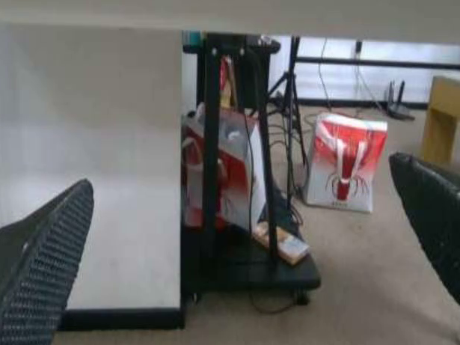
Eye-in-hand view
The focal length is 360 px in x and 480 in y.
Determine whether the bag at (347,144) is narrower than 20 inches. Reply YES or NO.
YES
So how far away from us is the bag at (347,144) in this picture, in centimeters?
151.0
